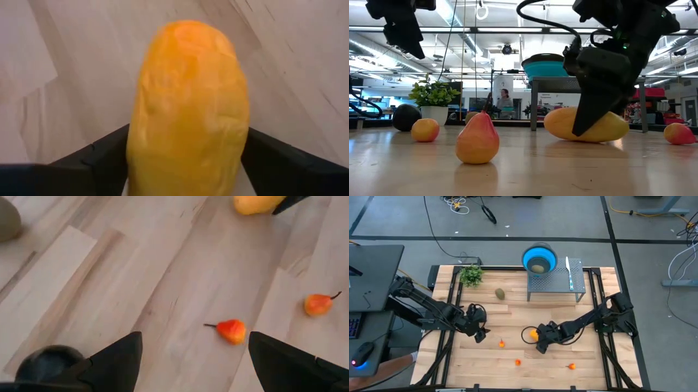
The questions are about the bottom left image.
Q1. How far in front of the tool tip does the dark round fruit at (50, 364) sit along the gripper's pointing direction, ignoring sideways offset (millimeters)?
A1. Around 60 millimeters.

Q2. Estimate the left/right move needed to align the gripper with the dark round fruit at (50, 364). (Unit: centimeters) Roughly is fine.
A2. 12 centimeters left.

